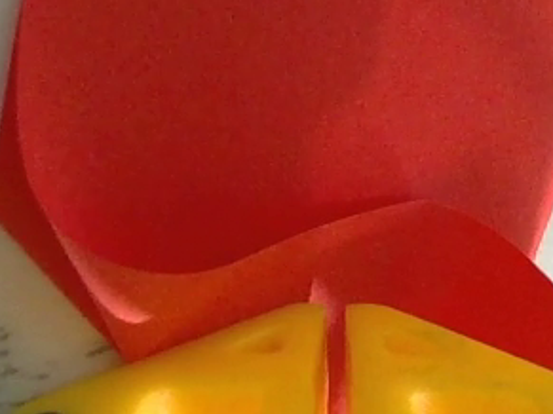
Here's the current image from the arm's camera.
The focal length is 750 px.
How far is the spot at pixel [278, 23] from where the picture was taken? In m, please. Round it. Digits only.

0.07

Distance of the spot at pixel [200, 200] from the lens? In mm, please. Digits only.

75

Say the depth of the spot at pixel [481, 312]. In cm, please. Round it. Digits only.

11

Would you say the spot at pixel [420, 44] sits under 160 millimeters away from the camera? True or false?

true

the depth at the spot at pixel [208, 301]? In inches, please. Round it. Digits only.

3

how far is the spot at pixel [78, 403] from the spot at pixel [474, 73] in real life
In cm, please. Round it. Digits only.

6

